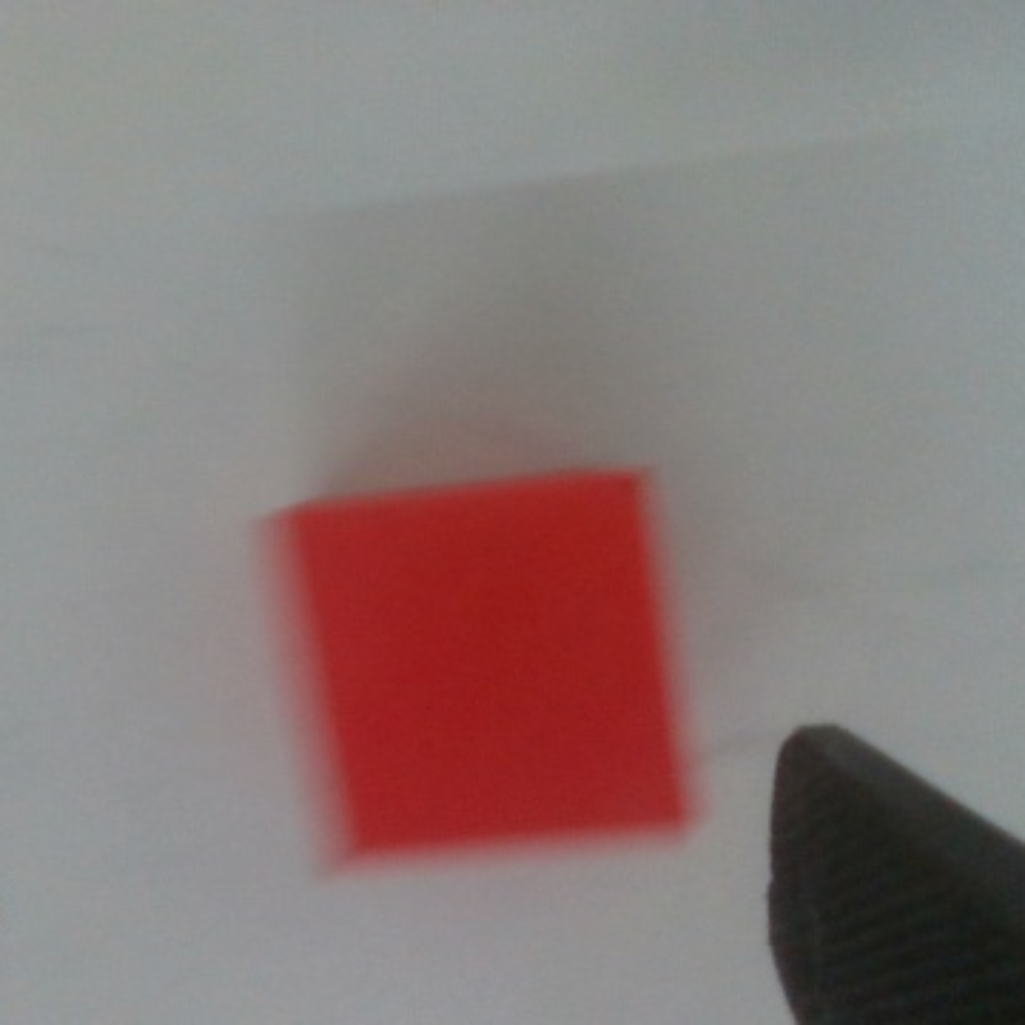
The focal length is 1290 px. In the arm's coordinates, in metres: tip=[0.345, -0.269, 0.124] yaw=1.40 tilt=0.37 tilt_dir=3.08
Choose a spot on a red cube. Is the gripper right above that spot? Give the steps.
Red cube: at (479, 596)
Going straight down, the gripper lands at: (415, 716)
Gap right in the image ≈ 0.009 m
Gap up in the image ≈ 0.016 m
Image right, in the arm's axes = (cos(yaw), sin(yaw)) = (cos(1.40), sin(1.40)) = (0.170, 0.985)
Image up, in the arm's axes = (-sin(yaw), cos(yaw)) = (-0.985, 0.170)
Move = gap right * image right + gap up * image up = 0.009 * (0.170, 0.985) + 0.016 * (-0.985, 0.170) = (-0.014, 0.012) m
New position = tip + move = (0.345, -0.269) + (-0.014, 0.012) = (0.331, -0.257) m
Distance to move = sqrt((-0.014)^2 + 0.012^2) = 0.018 m
Lined up (within 0.02 m)? 0.018 < 0.02, so yes
